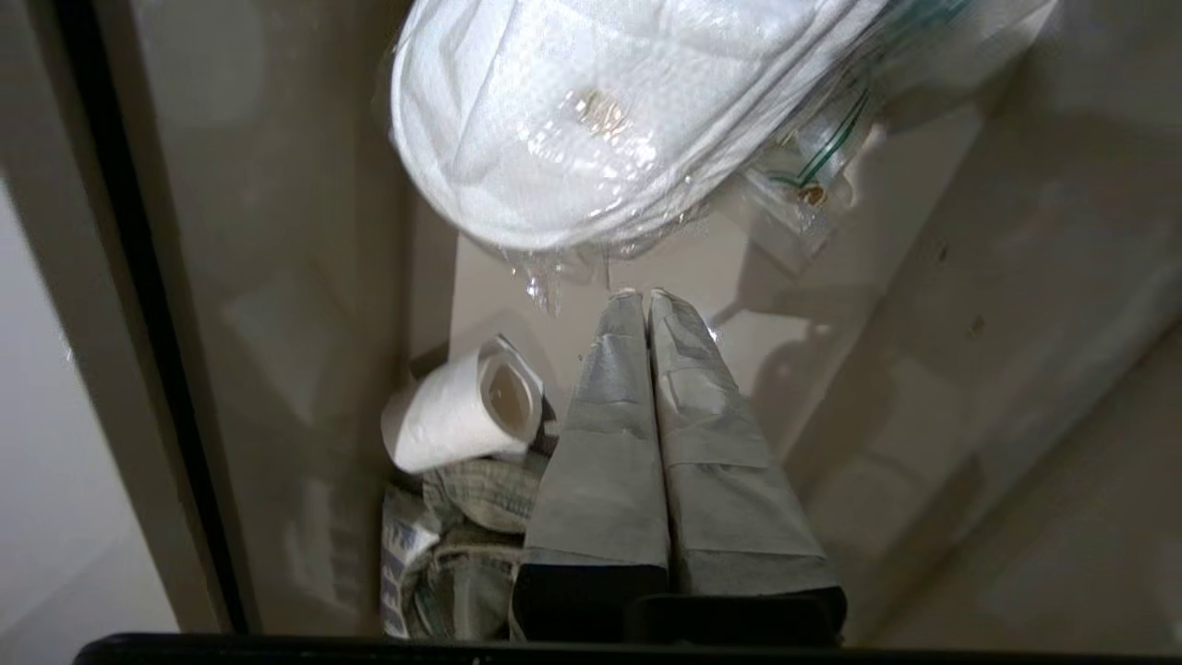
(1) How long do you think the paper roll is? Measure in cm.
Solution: 11.6
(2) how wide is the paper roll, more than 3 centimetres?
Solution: Yes.
